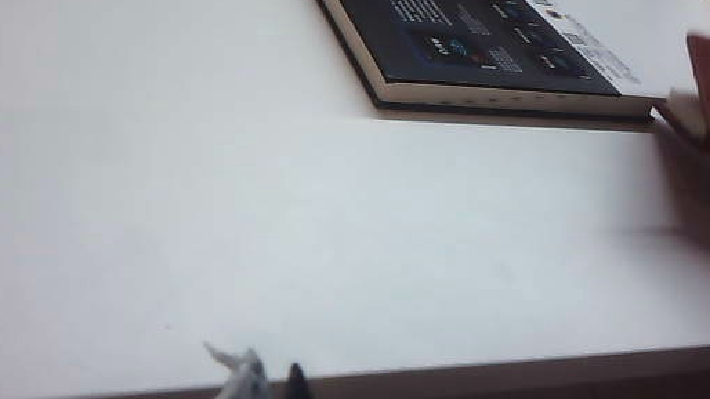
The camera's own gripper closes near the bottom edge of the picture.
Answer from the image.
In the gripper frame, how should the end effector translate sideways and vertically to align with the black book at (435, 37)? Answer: Aligning the claw with the black book at (435, 37) in the gripper's frame takes 0.074 m to the right and 0.069 m down.
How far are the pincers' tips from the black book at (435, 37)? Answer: Straight-line range from the fingertips to the black book at (435, 37): 0.355 m.
